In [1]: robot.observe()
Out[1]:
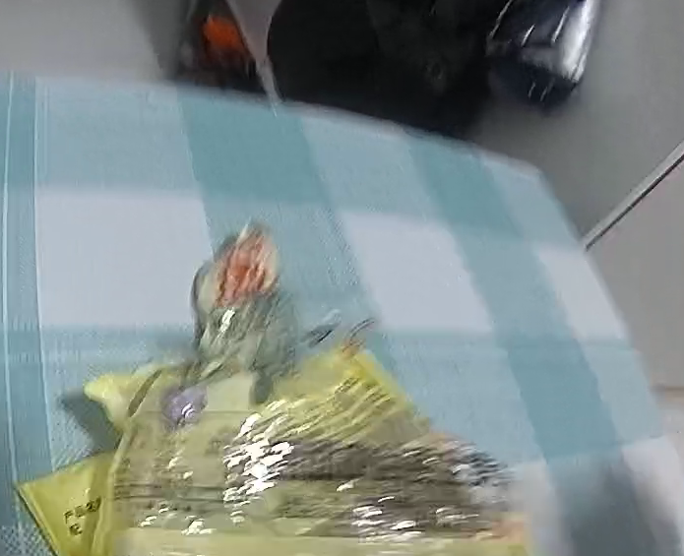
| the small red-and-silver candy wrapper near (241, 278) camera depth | 231 mm |
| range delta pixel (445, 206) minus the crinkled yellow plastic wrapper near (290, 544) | 214 mm |
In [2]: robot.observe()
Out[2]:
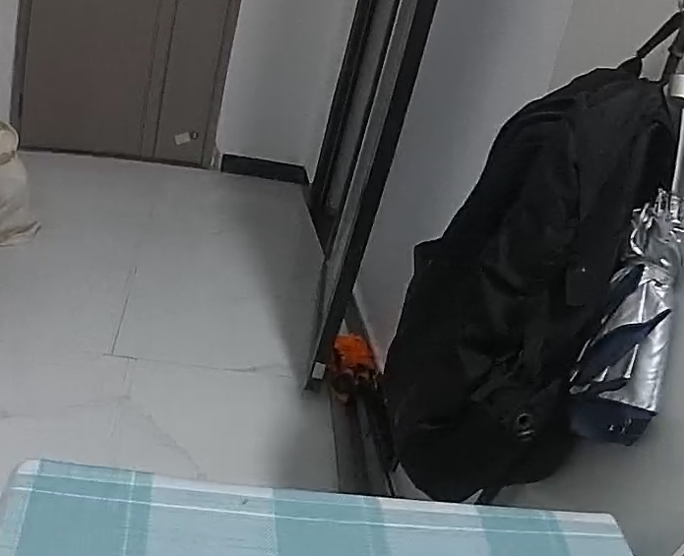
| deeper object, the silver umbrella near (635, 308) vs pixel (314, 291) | pixel (314, 291) |
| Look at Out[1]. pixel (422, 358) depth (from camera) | 272 mm |
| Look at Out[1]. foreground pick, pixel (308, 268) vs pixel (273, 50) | pixel (308, 268) |
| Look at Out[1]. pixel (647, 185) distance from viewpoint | 442 mm |
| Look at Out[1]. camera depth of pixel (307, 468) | 156 mm |
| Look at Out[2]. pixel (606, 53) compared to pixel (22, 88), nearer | pixel (606, 53) |
